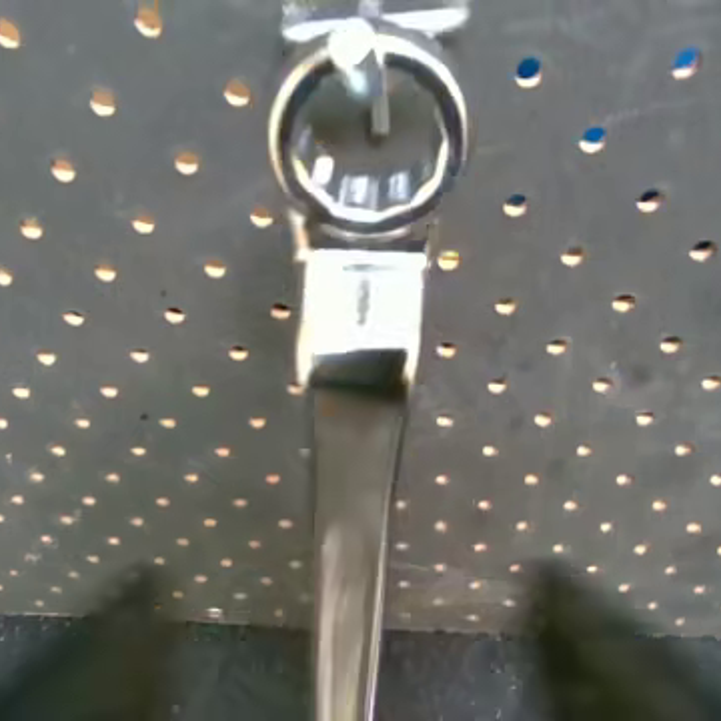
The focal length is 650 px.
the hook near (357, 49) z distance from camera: 11 cm
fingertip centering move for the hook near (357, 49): right by 0 cm / up by 7 cm
